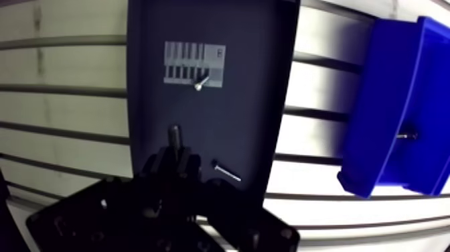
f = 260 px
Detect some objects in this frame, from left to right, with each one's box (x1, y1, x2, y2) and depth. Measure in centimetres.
silver screw: [91, 232, 104, 242]; 8.2 cm
black tray: [127, 0, 299, 202]; 23.1 cm
silver screw: [249, 229, 260, 250]; 9.5 cm
silver screw: [281, 229, 293, 239]; 9.4 cm
blue plastic bin: [338, 17, 450, 198]; 22.9 cm

